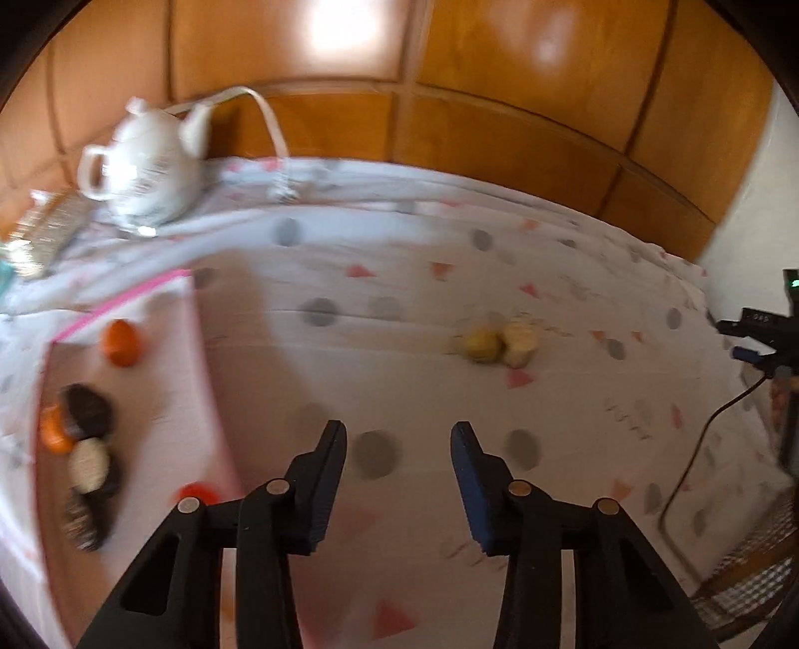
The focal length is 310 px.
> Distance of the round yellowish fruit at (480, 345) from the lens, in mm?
The depth is 229 mm.
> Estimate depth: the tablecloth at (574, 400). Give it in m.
Roughly 0.232 m.
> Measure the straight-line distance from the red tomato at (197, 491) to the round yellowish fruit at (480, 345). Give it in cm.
About 21.5 cm apart.
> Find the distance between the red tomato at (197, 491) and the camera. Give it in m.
Roughly 0.127 m from the viewpoint.
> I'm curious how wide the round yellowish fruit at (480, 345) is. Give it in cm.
Around 3.2 cm, I'd say.
